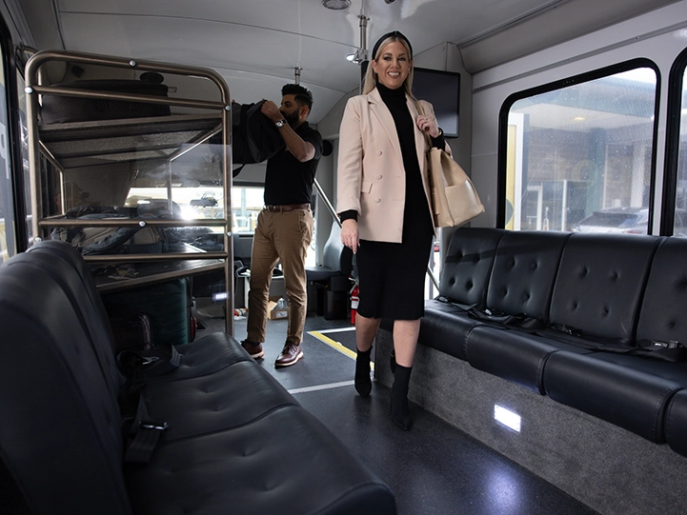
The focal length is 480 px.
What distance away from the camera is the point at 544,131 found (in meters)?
3.40

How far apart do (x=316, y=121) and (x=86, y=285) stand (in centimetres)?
507

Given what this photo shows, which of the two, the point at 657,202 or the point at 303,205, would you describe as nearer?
the point at 657,202

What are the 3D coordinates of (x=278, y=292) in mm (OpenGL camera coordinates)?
(-700, -381, -5166)

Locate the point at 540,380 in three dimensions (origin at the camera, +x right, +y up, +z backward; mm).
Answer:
(771, -481, -1873)

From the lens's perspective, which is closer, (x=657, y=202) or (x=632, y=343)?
(x=632, y=343)

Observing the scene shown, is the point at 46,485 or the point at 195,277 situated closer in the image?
the point at 46,485

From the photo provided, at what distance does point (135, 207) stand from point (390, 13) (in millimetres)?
2224

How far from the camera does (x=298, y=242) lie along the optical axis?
3296 millimetres

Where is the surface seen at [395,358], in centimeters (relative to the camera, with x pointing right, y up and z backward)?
(27, -52, -245)

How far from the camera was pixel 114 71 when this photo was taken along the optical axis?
223 centimetres

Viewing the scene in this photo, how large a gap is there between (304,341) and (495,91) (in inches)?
100

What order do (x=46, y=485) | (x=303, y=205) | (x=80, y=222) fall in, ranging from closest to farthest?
(x=46, y=485) → (x=80, y=222) → (x=303, y=205)

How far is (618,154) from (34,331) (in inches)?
123

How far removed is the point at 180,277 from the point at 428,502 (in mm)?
1495

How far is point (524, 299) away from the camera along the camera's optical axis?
9.00 feet

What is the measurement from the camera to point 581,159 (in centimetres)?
314

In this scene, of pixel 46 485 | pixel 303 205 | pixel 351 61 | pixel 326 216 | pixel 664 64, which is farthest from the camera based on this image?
pixel 326 216

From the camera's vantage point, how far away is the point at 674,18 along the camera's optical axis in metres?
2.49

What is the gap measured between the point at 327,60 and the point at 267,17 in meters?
1.05

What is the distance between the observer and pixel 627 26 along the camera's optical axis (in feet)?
8.94

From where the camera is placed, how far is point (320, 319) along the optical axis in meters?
5.07

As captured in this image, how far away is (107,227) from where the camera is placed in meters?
2.22
